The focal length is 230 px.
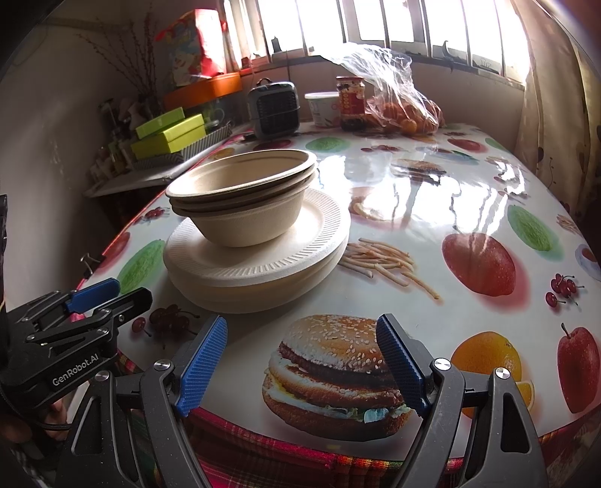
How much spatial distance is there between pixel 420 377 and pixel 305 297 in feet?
0.365

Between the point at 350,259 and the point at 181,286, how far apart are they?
13.7 centimetres

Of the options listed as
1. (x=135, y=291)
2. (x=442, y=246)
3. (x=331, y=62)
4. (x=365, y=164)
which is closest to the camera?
(x=135, y=291)

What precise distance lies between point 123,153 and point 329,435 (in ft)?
3.433

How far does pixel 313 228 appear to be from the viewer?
7.87 inches

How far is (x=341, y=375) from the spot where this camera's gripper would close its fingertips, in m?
0.042

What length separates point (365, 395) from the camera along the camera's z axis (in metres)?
0.111

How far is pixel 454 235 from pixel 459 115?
648 mm

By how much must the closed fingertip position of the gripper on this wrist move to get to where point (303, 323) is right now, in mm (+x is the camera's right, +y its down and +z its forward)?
(1, 10, 25)

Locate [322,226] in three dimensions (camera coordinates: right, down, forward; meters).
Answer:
(0.019, -0.025, 0.197)

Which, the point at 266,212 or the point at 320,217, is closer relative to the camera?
the point at 266,212

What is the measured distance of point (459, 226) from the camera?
198 millimetres

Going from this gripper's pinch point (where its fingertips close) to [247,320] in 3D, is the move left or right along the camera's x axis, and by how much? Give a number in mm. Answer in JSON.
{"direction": "left", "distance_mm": 39}

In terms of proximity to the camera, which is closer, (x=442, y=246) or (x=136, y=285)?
(x=442, y=246)

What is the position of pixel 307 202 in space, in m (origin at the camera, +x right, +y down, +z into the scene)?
(0.008, -0.056, 0.240)

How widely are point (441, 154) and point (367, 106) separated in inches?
10.86

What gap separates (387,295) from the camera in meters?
0.159

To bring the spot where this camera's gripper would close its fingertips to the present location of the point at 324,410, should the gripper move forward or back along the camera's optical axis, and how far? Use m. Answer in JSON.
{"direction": "back", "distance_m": 0.021}

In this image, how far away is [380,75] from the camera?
0.413 meters

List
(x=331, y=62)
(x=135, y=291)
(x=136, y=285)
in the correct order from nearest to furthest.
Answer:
(x=135, y=291), (x=136, y=285), (x=331, y=62)

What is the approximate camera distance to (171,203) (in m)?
0.150

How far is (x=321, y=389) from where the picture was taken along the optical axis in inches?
4.65

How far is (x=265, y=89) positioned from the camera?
1.322 ft

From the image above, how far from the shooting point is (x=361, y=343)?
137 mm

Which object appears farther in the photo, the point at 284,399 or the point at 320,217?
the point at 320,217

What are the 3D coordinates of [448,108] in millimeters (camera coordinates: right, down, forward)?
(473, -470, 512)

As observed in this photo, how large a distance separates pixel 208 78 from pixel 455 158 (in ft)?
2.405
